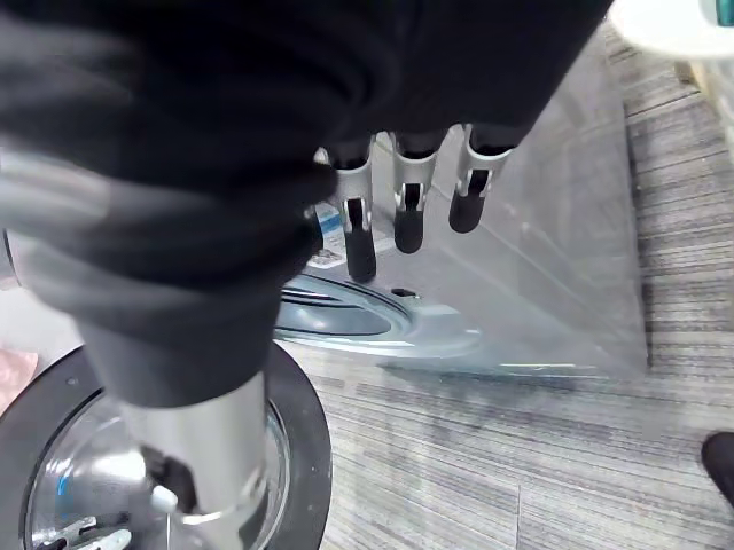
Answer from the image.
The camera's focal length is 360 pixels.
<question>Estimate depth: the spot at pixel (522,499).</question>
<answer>60.1 cm</answer>
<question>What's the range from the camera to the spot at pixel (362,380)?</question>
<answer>93.5 cm</answer>
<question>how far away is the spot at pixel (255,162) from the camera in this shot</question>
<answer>5.3 cm</answer>
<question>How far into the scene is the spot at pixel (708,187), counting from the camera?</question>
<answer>51.2 cm</answer>
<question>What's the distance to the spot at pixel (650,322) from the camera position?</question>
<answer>53.1 cm</answer>
